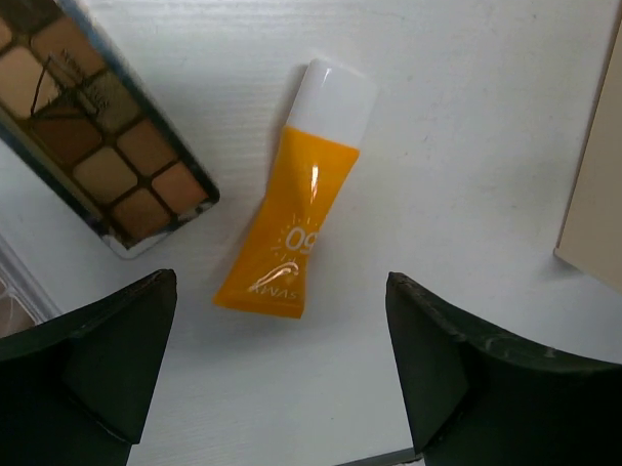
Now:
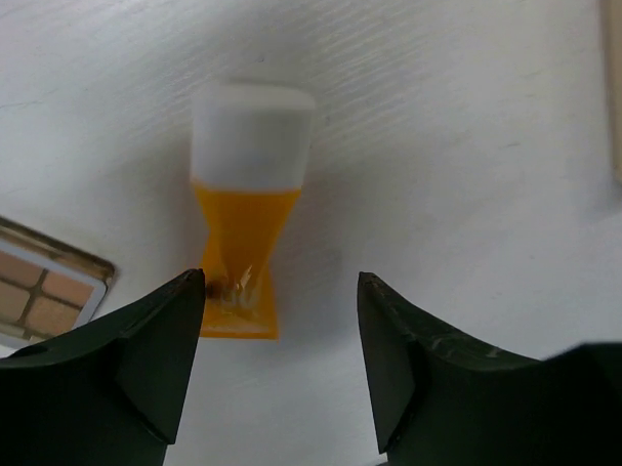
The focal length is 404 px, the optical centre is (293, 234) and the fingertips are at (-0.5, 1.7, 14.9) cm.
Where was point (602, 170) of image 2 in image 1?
[549, 246]
